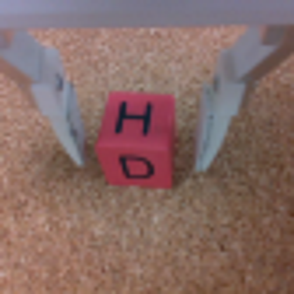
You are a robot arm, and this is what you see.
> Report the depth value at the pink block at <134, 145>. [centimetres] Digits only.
16.4
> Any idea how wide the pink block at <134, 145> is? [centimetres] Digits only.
3.4
